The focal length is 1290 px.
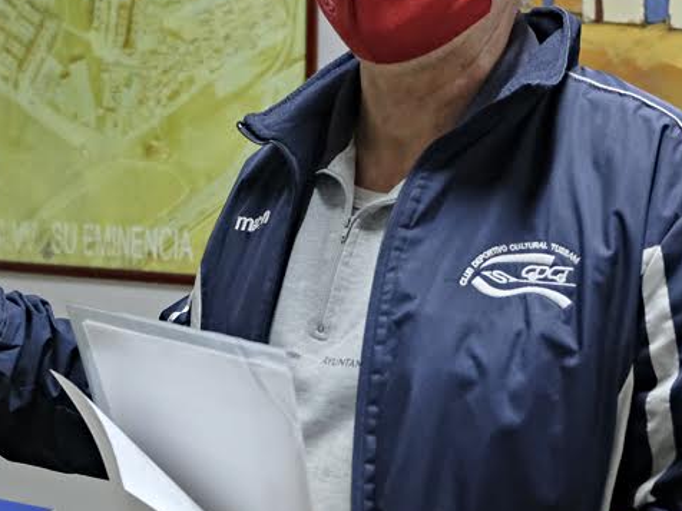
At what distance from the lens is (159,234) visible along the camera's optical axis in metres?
3.13

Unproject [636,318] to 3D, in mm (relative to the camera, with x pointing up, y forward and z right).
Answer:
(-49, 1037, 227)

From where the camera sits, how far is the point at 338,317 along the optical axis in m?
1.17

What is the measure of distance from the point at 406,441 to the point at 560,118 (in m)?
0.31

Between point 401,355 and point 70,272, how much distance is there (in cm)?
227

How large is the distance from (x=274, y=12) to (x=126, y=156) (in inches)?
20.6

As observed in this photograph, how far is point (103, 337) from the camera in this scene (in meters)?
1.04

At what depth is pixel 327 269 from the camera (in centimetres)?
122

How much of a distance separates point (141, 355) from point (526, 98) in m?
0.41

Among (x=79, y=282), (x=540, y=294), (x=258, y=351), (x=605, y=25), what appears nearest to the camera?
(x=258, y=351)

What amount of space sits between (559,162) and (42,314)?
0.59 meters

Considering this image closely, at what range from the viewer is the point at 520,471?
1.05 meters

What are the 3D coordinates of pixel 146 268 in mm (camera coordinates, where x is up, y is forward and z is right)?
(-32, 3150, -480)

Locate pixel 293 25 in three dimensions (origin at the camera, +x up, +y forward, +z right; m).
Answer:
(0.53, 2.96, -0.11)

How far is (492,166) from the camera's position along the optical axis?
1.14 m

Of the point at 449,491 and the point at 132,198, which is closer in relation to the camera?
the point at 449,491

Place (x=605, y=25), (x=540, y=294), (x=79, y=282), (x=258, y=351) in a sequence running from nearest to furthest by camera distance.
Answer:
(x=258, y=351), (x=540, y=294), (x=605, y=25), (x=79, y=282)

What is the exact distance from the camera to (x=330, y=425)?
1140 millimetres

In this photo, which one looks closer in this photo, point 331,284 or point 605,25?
point 331,284

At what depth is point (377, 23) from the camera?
3.91ft

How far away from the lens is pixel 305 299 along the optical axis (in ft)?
3.99

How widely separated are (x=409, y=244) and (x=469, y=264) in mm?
57

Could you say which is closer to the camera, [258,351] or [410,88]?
[258,351]
